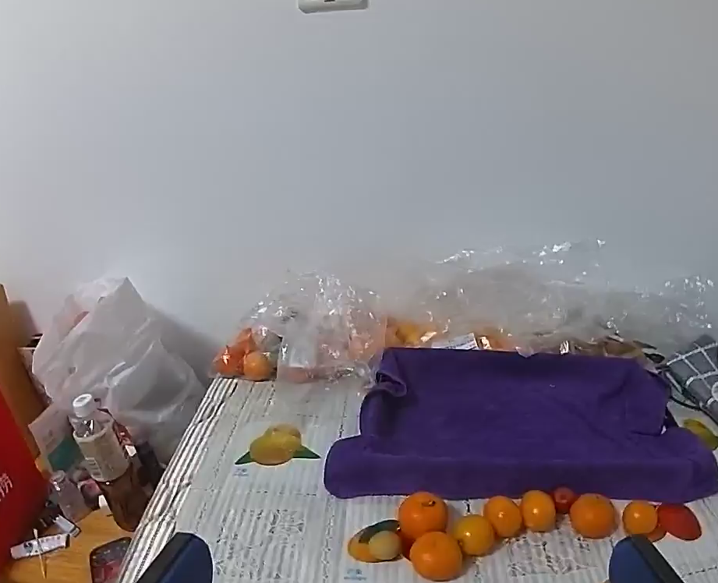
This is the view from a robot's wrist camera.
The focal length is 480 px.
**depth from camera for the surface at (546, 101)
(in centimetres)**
58.6 cm, roughly.

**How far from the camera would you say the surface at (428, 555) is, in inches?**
Approximately 12.3 in.

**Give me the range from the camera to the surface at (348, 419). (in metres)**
It's about 0.520 m away.

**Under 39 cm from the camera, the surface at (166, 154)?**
No

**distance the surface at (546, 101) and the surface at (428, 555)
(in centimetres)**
Best guess: 57.3 cm.

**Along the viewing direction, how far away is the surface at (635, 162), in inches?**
Estimated at 23.4 in.

